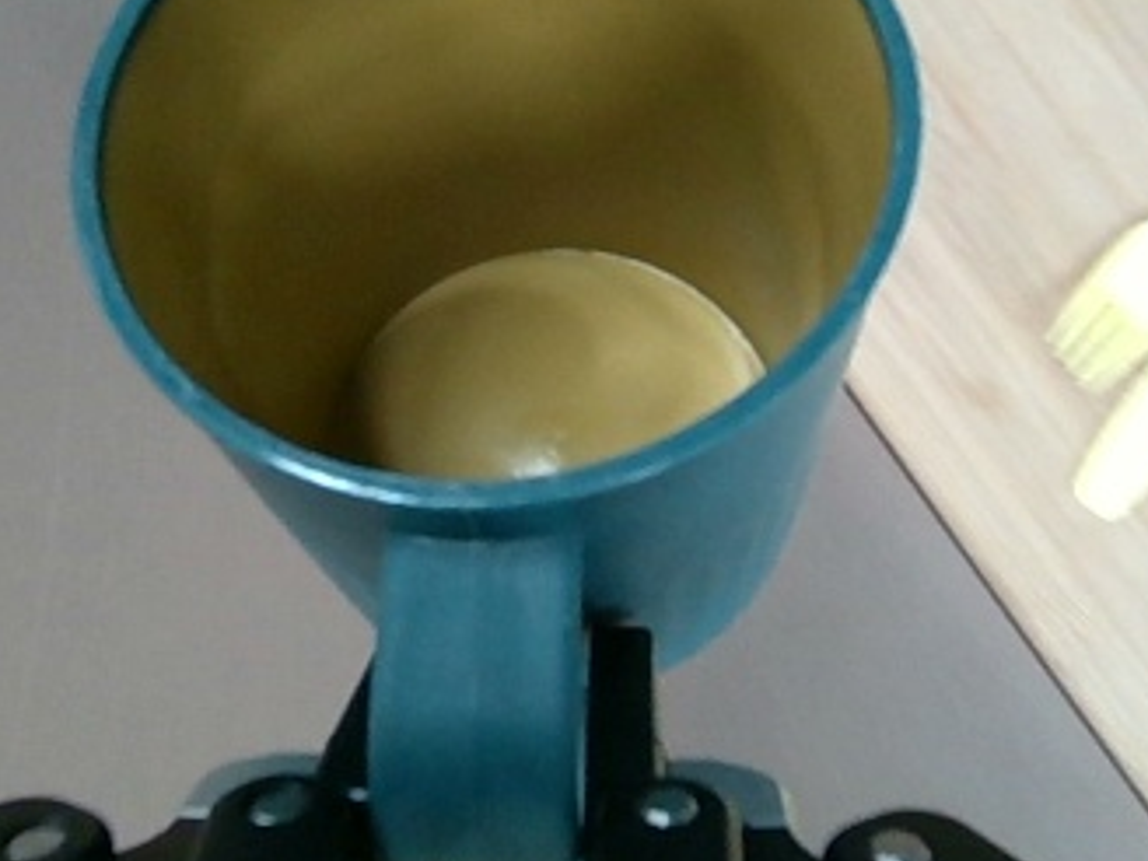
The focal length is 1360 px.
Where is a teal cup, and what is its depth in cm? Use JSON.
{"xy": [495, 169], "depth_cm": 20.6}
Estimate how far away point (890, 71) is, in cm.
13.4
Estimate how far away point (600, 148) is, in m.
0.200
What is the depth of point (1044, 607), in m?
0.372
